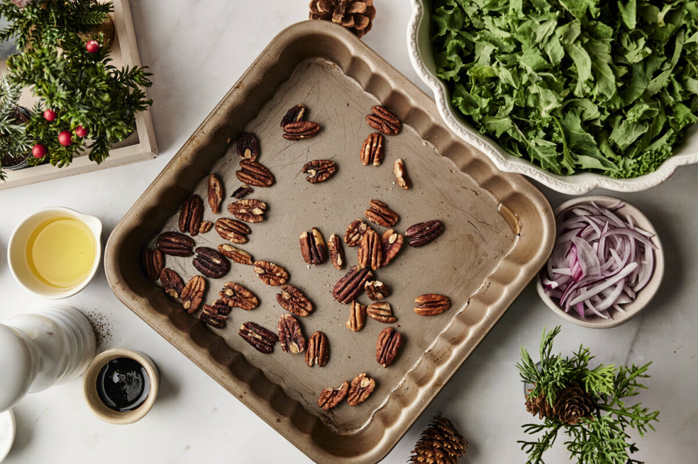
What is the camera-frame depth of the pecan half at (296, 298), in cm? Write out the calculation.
Edge pixels: (279, 292), (311, 312)
Real size across the line of sight ≈ 2.9 cm
Apparent size = √((311 - 279)² + (312 - 292)²) = 38 px
Focal length ≈ 930 px
Distance from the camera = focal length · real size / apparent size = 930 · 2.9 / 38 = 71.0 cm
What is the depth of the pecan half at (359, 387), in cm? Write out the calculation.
Edge pixels: (372, 377), (349, 405)
Real size across the line of sight ≈ 2.7 cm
Apparent size = √((372 - 349)² + (405 - 377)²) = 36 px
Distance from the camera = focal length · real size / apparent size = 930 · 2.7 / 36 = 69.8 cm
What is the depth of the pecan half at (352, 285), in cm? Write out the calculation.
Edge pixels: (336, 300), (369, 268)
Real size across the line of sight ≈ 3.5 cm
Apparent size = √((369 - 336)² + (300 - 268)²) = 46 px
Distance from the camera = focal length · real size / apparent size = 930 · 3.5 / 46 = 70.8 cm
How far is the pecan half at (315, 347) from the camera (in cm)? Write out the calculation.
Edge pixels: (319, 331), (319, 367)
Real size across the line of sight ≈ 2.7 cm
Apparent size = 367 - 331 = 36 px
Distance from the camera = focal length · real size / apparent size = 930 · 2.7 / 36 = 69.8 cm
